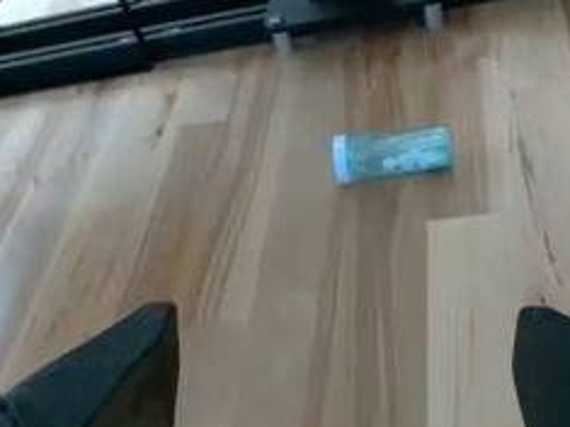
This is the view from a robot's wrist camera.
**Question:** how far is it pixel <517, 173> to pixel <285, 42>
Measure in cm.
**Answer:** 22.0

**Question:** Estimate how far pixel <212, 248> lies from pixel <413, 185> in the physical scene. Measure in cm.
**Answer:** 11.9

**Question:** Say which is more distant from the camera: pixel <71, 394> or pixel <212, 248>.
**Answer:** pixel <212, 248>

